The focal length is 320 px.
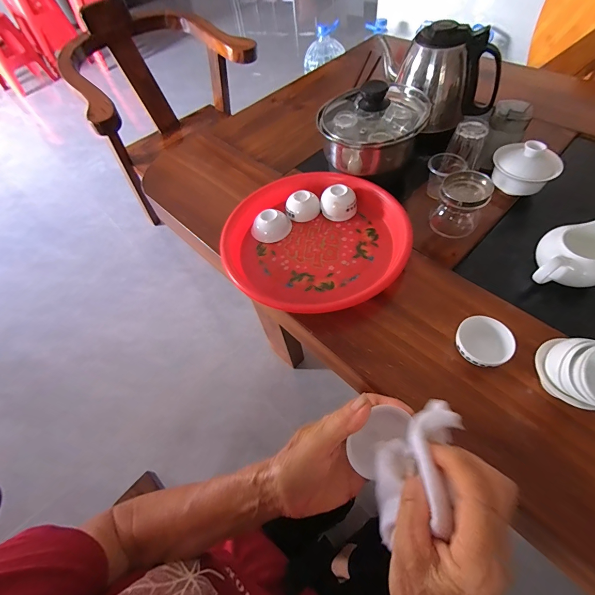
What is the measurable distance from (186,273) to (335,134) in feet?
3.535

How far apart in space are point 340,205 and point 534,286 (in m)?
0.275

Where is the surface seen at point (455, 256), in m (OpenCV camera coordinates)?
(0.214, -0.056, 0.438)

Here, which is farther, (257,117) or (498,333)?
(257,117)

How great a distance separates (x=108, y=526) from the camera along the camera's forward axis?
0.301 metres

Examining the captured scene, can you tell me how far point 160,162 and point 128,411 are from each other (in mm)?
865

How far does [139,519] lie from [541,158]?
636mm

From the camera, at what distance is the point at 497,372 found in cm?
34.6

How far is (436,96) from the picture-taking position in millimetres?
546

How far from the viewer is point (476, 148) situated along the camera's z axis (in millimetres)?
472

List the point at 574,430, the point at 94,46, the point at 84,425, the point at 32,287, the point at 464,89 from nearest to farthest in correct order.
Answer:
1. the point at 574,430
2. the point at 464,89
3. the point at 84,425
4. the point at 94,46
5. the point at 32,287

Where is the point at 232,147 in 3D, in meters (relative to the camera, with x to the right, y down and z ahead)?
(-0.127, -0.293, 0.636)

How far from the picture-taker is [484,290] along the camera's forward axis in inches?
16.21

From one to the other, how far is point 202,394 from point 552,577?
1.037 meters

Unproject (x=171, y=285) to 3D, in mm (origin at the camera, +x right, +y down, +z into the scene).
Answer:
(-540, -52, 1384)

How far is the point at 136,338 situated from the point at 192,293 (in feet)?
0.902

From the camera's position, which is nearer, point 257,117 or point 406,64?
point 406,64

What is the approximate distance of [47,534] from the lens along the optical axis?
0.260m

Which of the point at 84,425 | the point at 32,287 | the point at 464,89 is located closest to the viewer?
the point at 464,89

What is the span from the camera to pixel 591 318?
1.230ft

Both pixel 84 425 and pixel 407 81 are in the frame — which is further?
pixel 84 425

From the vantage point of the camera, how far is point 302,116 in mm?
674

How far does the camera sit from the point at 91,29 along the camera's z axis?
116.7cm
